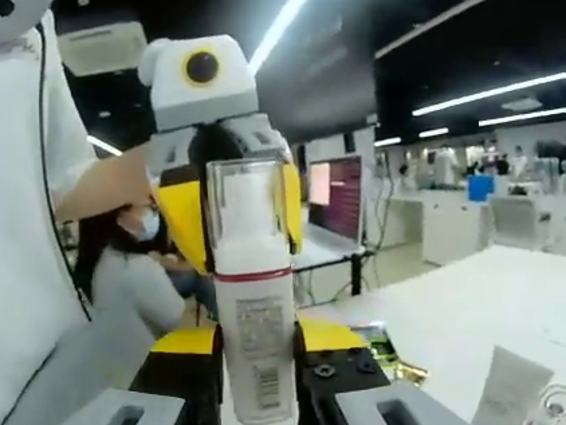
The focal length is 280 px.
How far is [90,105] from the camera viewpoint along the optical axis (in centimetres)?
339.0

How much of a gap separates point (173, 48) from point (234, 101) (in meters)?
0.06

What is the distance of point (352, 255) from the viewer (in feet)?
2.30

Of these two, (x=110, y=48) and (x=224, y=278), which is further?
(x=110, y=48)

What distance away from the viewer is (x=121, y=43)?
2.03m

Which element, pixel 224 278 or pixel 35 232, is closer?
pixel 224 278

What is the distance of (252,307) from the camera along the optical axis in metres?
0.10

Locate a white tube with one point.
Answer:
(513, 393)

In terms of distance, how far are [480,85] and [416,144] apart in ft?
5.88

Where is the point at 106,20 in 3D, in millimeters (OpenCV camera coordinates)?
(-1471, -1634, 1658)

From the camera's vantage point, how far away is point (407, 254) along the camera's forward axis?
335.3 cm

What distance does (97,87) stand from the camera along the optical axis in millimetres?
2974

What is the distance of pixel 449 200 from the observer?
2.75 metres

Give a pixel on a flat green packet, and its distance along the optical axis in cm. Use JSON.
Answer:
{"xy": [382, 346], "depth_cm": 47.8}

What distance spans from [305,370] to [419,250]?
3800 millimetres

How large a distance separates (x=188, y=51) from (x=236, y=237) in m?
0.14

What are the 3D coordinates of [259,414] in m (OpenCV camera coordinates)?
(-0.008, 0.087, 0.099)

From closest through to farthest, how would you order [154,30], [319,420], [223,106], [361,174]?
[319,420], [223,106], [361,174], [154,30]

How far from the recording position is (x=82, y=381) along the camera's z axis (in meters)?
0.17
